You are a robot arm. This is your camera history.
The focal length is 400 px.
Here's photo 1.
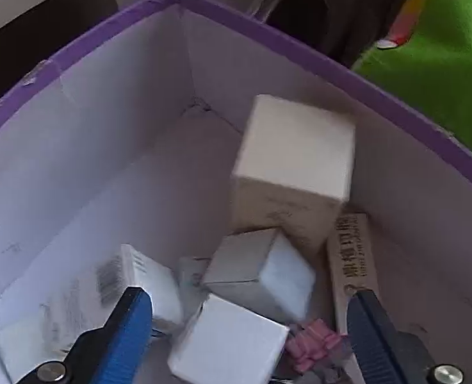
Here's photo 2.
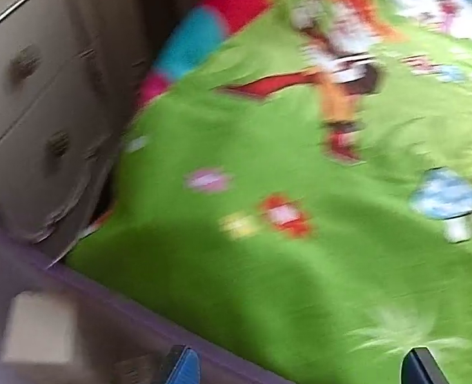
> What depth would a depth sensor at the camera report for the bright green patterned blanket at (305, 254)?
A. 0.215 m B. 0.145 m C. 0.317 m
A
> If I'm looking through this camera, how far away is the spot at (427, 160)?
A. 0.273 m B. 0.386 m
A
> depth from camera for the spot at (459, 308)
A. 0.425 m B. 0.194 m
B
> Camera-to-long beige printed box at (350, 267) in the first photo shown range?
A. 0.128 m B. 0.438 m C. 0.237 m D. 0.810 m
C
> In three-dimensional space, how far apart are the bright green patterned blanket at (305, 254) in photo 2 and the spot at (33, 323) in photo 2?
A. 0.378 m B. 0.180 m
B
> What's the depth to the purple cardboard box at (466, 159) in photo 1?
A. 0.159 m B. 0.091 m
A
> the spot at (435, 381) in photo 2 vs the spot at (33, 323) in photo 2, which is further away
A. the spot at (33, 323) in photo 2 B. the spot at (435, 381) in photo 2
A
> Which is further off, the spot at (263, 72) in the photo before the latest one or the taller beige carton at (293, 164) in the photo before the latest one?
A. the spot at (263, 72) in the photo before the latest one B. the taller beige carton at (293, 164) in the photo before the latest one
A
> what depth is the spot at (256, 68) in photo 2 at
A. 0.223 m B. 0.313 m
B
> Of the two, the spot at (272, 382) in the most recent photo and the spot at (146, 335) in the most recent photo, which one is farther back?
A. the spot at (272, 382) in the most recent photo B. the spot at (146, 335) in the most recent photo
B
